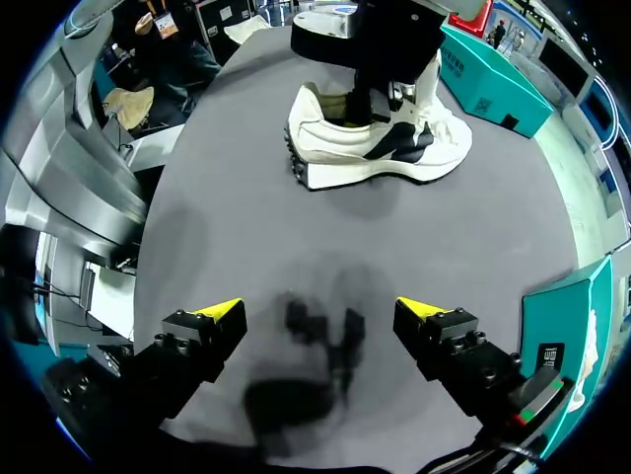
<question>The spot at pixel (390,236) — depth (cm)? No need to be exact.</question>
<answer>25 centimetres.</answer>
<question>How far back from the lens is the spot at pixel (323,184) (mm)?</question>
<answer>258 millimetres.</answer>
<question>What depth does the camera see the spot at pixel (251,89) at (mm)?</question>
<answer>365 millimetres.</answer>
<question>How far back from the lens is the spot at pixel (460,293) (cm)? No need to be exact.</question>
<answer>21 centimetres.</answer>
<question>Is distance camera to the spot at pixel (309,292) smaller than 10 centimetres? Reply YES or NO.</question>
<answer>NO.</answer>
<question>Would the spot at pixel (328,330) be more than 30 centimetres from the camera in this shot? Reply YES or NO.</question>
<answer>NO.</answer>
